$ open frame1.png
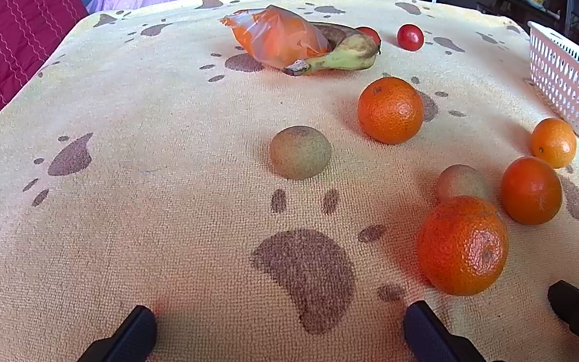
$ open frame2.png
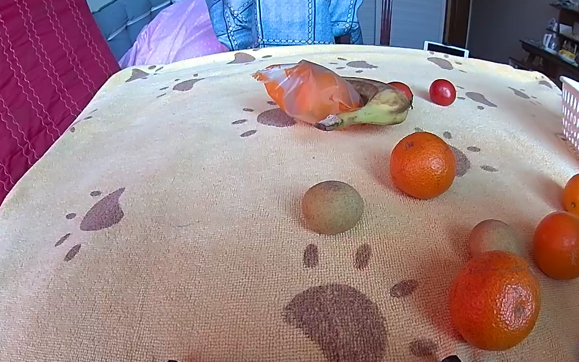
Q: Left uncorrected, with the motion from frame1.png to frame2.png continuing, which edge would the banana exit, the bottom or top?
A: Bottom.
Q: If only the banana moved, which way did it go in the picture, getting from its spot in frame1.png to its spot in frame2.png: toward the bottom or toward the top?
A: Toward the bottom.
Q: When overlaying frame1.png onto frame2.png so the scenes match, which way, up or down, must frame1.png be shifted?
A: Down.
